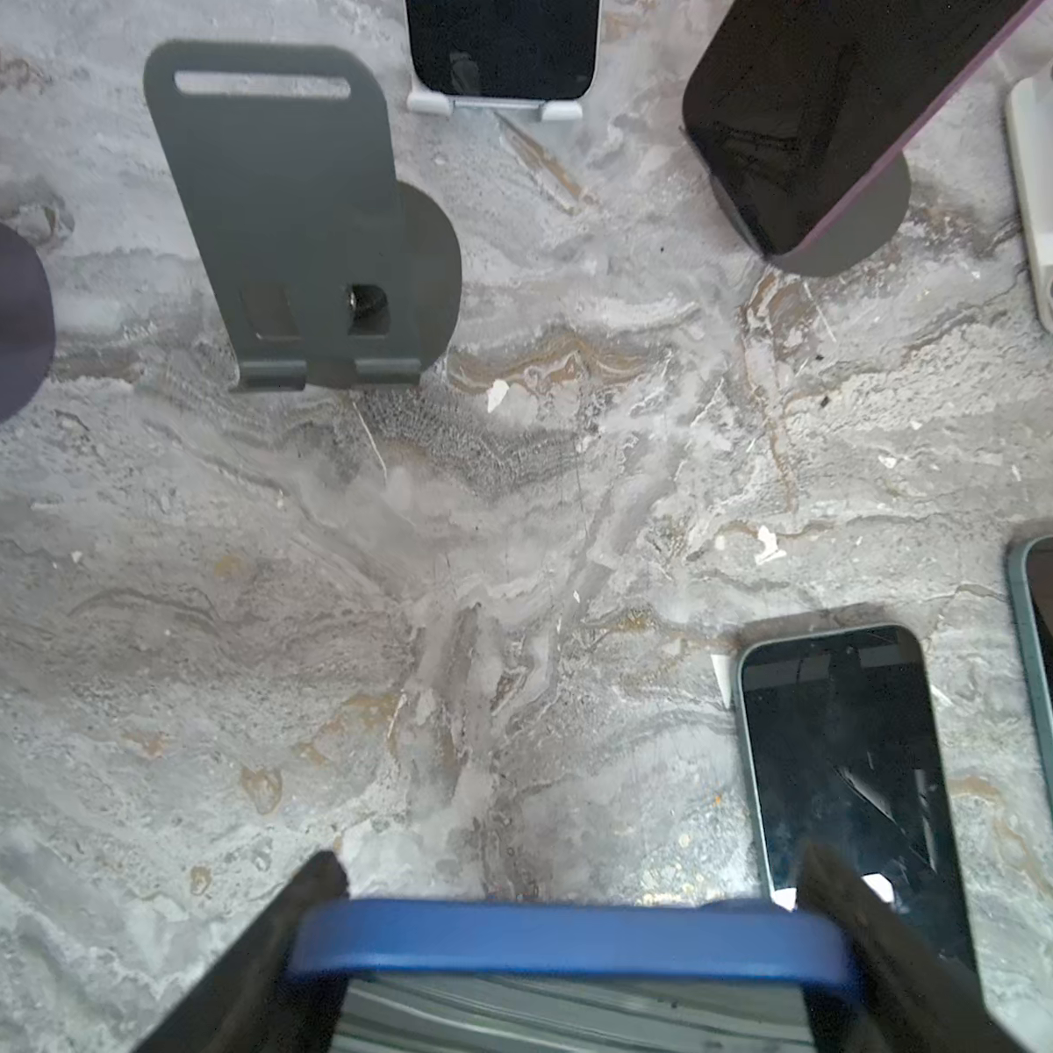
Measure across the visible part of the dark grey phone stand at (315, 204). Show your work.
True span ≈ 5.9 cm
Edge pixels: (196, 244), (395, 178)
Apparent span = √((395 − 196)² + (244 − 178)²) = 210 px
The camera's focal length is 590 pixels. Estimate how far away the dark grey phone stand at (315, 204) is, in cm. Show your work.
Depth = focal length × true span / apparent span = 590 × 5.9 / 210 = 16.6 cm
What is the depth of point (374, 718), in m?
0.211
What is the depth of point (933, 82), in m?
0.162
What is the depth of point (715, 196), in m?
0.246
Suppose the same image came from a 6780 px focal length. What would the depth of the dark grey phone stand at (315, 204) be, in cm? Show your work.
Depth = focal length × true span / apparent span = 6780 × 5.9 / 210 = 190.5 cm
